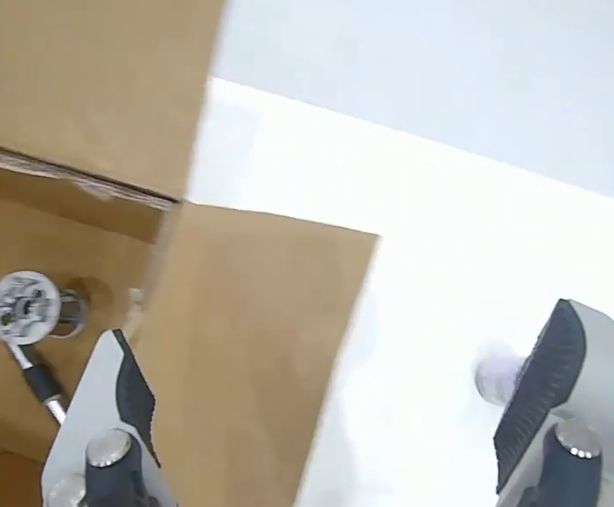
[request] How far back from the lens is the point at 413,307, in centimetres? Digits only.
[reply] 38.9
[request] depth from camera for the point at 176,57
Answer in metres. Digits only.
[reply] 0.242
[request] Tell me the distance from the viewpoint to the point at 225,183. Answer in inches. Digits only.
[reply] 16.6
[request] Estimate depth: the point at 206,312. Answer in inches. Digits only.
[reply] 8.8
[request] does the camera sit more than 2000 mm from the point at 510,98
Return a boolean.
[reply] False
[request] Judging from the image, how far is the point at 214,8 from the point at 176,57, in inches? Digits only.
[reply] 1.3
